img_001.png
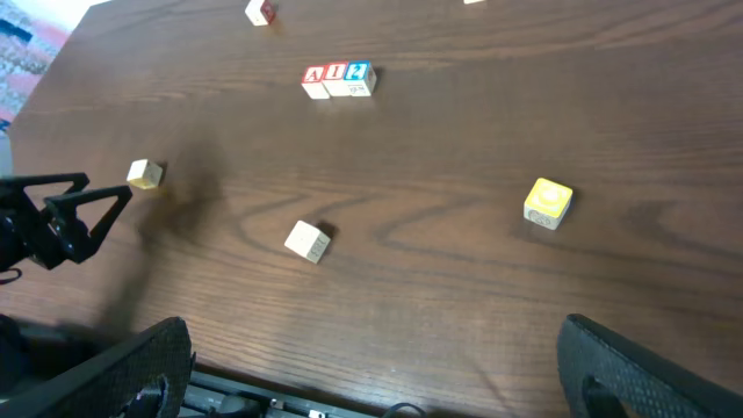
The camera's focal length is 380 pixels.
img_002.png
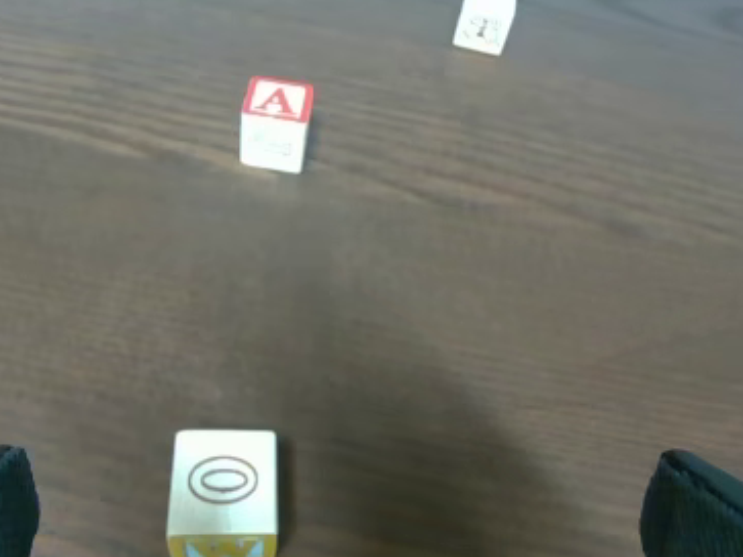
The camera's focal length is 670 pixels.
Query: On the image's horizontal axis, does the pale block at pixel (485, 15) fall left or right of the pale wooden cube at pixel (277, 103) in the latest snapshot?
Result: Right.
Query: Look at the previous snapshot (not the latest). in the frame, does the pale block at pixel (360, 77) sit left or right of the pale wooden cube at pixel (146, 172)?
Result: Right.
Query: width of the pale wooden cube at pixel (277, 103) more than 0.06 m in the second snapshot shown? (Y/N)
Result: N.
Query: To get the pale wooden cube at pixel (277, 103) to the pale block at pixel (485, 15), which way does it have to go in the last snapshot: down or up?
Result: Up.
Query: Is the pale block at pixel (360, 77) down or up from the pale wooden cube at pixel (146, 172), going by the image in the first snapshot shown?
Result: Up.
